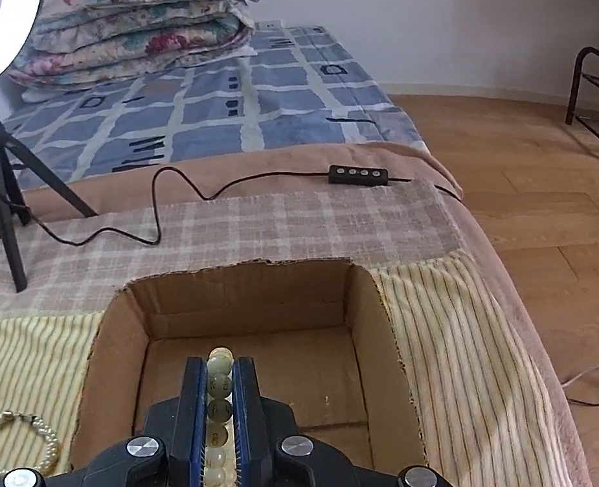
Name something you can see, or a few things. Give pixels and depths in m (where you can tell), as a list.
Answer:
- cream bead bracelet (219, 418)
- open cardboard box (390, 357): 0.213 m

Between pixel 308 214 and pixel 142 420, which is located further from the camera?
pixel 308 214

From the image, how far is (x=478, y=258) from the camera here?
36.4 cm

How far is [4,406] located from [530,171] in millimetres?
1360

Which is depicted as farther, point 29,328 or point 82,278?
point 82,278

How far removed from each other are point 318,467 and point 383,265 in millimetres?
287

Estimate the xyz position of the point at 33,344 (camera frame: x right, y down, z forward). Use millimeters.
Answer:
(-227, 88, 281)

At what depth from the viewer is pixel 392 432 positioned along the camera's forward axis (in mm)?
199

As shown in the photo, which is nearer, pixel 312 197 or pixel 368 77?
pixel 312 197

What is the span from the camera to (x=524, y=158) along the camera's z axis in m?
1.169

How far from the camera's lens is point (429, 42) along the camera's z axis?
1.440m

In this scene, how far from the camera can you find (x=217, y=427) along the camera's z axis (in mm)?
106

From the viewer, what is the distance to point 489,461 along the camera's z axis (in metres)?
0.209

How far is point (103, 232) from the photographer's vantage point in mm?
403

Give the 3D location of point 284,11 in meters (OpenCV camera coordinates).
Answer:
(-0.016, -0.877, 1.333)

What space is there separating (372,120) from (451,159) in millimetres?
632

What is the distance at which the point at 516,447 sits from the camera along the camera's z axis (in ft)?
0.701

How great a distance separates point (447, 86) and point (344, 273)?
160.6cm
